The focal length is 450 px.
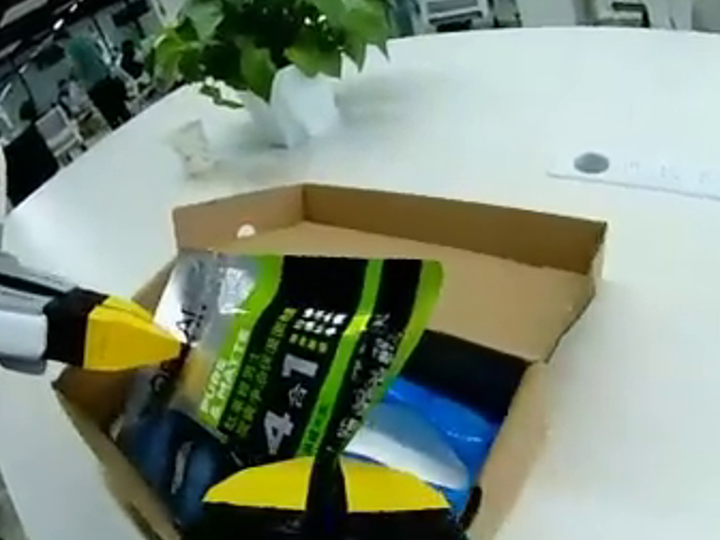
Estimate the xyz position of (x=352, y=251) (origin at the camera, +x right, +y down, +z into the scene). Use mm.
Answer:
(-6, -15, 374)

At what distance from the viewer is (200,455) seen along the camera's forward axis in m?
0.170

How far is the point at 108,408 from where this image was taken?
1.006 ft

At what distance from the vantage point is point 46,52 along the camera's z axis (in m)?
4.426

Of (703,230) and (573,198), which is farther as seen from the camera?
(573,198)

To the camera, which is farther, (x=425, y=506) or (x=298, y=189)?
(x=298, y=189)

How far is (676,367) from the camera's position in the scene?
0.238 metres

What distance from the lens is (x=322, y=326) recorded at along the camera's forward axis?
0.479ft

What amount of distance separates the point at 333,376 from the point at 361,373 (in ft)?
0.035

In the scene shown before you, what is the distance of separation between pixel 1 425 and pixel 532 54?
3.291 feet

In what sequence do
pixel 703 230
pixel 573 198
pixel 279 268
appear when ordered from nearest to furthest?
pixel 279 268 < pixel 703 230 < pixel 573 198

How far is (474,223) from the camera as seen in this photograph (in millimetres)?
351

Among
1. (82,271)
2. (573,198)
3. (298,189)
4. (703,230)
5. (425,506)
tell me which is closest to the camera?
(425,506)

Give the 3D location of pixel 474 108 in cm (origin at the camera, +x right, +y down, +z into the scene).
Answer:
(16.9, -23.0, 61.1)

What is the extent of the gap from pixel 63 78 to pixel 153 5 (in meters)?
1.599

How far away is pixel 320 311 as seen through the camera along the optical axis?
15.0 centimetres

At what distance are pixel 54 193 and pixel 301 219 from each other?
1081 millimetres

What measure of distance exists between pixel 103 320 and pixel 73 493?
0.242 metres

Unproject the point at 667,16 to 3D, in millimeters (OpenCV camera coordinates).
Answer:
(1820, -1411, 1862)

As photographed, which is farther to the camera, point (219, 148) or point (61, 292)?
point (219, 148)

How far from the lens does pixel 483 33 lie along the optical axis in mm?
927

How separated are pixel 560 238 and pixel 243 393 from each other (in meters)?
0.250

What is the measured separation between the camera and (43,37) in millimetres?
4323
